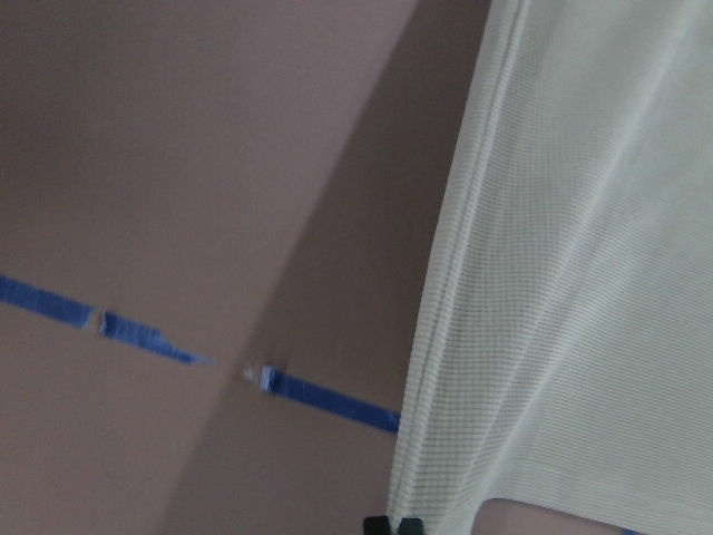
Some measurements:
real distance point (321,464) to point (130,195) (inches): 5.8
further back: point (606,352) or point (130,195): point (606,352)
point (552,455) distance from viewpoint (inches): 10.1
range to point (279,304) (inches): 9.3
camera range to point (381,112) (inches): 9.6
